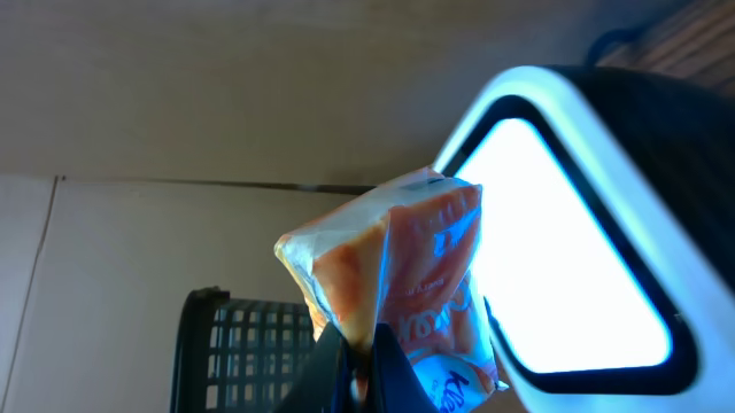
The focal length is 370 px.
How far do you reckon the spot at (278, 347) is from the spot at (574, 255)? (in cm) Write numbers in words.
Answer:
Fifty centimetres.
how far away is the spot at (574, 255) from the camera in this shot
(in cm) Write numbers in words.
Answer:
Nine centimetres.
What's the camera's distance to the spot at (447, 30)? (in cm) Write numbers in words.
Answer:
Seventeen centimetres.
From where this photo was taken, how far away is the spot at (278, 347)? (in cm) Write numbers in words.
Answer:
Fifty-two centimetres.
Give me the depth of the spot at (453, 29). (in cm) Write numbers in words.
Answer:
Seventeen centimetres.
